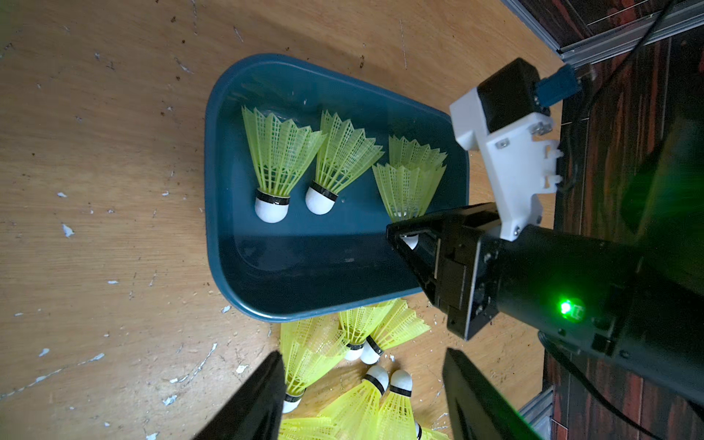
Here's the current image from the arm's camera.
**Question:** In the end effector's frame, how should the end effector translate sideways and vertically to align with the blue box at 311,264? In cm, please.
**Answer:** 4.5 centimeters to the left, 5.9 centimeters down

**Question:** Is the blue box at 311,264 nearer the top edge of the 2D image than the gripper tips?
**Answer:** yes

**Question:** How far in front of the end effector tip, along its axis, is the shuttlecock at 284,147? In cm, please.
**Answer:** 12.1 centimeters

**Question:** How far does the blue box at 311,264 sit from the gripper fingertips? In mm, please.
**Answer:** 157 millimeters

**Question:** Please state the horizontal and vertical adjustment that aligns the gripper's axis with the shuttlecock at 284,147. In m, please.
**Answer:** 0.053 meters to the left, 0.052 meters up

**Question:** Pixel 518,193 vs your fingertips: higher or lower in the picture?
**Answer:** higher

